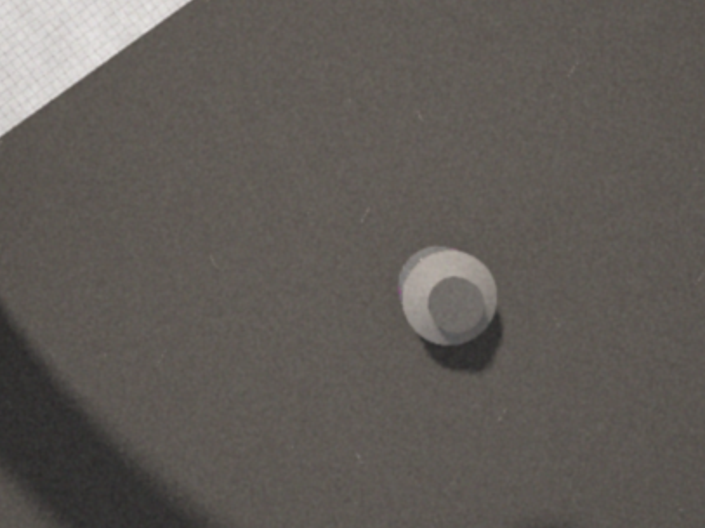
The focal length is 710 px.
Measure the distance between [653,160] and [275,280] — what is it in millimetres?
279

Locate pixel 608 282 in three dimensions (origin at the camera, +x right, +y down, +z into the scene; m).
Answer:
(0.184, 0.013, 0.496)

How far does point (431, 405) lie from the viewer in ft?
1.658

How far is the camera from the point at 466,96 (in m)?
0.492

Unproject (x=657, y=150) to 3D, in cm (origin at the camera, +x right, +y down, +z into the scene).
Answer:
(21.5, -8.0, 49.0)

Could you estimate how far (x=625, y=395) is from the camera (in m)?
0.500

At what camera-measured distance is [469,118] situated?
0.493 m

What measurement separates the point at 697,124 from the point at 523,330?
0.621 ft

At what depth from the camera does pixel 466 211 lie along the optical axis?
1.629ft

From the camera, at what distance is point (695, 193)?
0.490 metres

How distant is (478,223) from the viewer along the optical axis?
49.7 centimetres

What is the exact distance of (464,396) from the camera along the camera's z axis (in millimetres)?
504

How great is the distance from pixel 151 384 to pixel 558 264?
30.0cm

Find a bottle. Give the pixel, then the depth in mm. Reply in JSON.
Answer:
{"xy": [447, 296], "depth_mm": 382}
